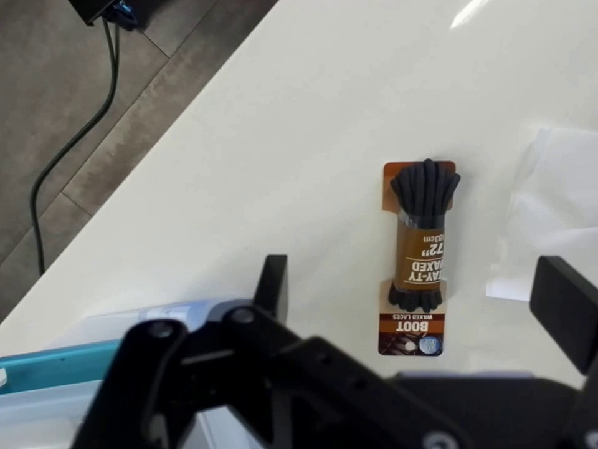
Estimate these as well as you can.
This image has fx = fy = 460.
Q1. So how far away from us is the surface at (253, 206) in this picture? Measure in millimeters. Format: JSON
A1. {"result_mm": 315}

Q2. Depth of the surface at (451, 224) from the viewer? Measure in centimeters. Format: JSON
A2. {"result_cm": 31.0}

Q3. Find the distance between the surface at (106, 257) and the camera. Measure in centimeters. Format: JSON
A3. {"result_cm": 33.6}

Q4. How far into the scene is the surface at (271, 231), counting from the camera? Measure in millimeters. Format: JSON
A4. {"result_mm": 320}

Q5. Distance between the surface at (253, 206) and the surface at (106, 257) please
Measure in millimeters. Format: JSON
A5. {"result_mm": 114}

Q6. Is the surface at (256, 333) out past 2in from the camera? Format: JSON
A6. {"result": true}

